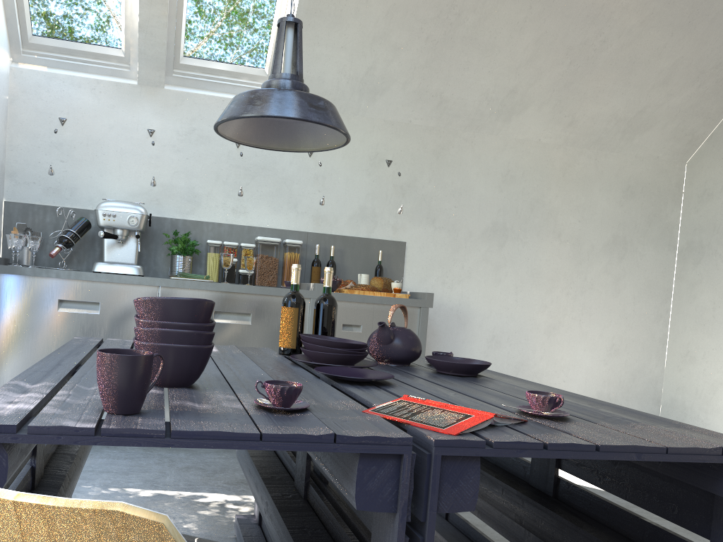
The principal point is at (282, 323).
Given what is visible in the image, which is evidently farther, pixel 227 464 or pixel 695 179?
pixel 695 179

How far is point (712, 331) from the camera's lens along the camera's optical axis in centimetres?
479

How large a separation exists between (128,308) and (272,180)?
145 centimetres

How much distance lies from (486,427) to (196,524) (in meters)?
1.74

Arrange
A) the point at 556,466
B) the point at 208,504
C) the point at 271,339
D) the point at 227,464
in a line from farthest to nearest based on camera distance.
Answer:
the point at 271,339
the point at 227,464
the point at 208,504
the point at 556,466

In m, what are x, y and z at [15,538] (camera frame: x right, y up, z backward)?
(-0.28, -0.22, -0.64)

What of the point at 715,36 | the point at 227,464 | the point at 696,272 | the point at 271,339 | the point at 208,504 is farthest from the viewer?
the point at 696,272

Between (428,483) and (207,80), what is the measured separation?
3.86 m

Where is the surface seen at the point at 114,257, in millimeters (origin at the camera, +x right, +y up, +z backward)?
(-1115, 437, -4057)

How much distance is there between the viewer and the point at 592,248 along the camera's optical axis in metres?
5.00

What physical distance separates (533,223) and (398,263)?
118 cm

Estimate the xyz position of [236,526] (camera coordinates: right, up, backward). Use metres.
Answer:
(-0.21, -0.83, -2.52)

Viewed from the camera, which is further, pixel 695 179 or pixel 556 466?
pixel 695 179

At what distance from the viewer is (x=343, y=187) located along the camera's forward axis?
15.0ft

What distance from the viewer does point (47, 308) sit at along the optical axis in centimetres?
369

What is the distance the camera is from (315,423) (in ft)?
3.78

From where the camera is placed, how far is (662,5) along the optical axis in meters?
4.07

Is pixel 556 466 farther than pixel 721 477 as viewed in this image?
Yes

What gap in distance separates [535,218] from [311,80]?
2073mm

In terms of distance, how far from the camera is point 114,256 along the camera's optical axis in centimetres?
406

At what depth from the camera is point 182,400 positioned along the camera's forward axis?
1277mm

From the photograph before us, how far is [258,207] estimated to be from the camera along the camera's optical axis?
4450 millimetres

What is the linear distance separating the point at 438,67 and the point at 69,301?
2957 mm
